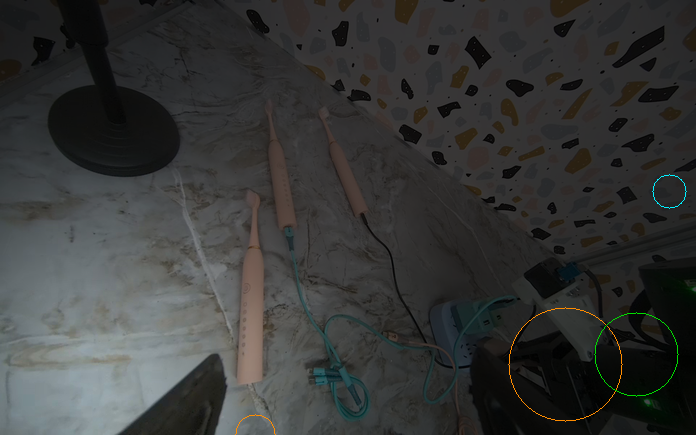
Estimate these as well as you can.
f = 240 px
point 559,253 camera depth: 0.763m.
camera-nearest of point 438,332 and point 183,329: Point 183,329.
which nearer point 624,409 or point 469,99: Point 624,409.
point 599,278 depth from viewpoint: 0.710m.
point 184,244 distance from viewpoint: 0.278m.
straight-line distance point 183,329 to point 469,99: 0.615m.
